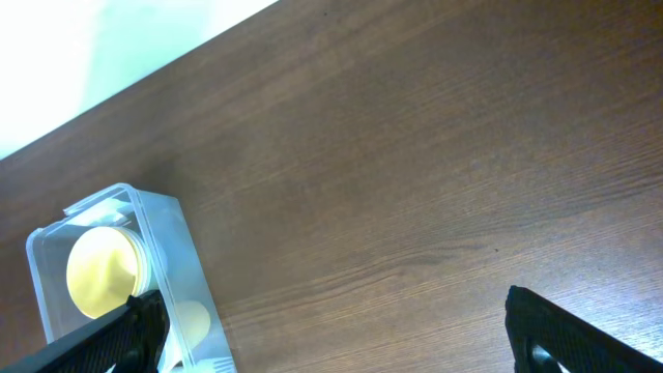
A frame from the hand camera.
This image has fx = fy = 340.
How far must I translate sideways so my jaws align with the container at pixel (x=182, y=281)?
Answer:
Close to 0.188 m to the left.
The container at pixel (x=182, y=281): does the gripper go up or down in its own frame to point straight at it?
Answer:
It's down in the gripper's frame.
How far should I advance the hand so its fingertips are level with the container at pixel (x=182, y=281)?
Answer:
Looks like 0.265 m.
